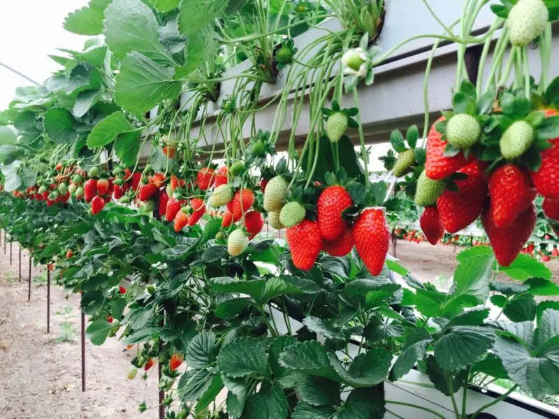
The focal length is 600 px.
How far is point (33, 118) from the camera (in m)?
1.775
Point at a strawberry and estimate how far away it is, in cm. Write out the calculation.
Location: (372, 239)
Endpoints: (369, 208), (374, 275)
Size in the image = sqrt((374 - 369)**2 + (275 - 208)**2) = 67 px
Physical size ~ 5.8 cm
Depth = focal length * physical size / size in the image = 600 * 5.8 / 67 = 51.9 cm
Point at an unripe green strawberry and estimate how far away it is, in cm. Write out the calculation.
Location: (516, 140)
Endpoints: (504, 156), (529, 123)
Size in the image = sqrt((529 - 504)**2 + (156 - 123)**2) = 41 px
Physical size ~ 2.5 cm
Depth = focal length * physical size / size in the image = 600 * 2.5 / 41 = 36.6 cm
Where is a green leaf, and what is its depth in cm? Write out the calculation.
Location: (144, 84)
Endpoints: (116, 82), (180, 86)
Size in the image = sqrt((180 - 116)**2 + (86 - 82)**2) = 64 px
Physical size ~ 7.6 cm
Depth = focal length * physical size / size in the image = 600 * 7.6 / 64 = 71.2 cm
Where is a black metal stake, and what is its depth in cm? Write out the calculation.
Location: (83, 350)
Endpoints: (82, 309), (83, 391)
Size in the image = sqrt((83 - 82)**2 + (391 - 309)**2) = 82 px
Physical size ~ 37.0 cm
Depth = focal length * physical size / size in the image = 600 * 37.0 / 82 = 270.7 cm
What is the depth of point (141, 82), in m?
0.699
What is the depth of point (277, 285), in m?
0.731
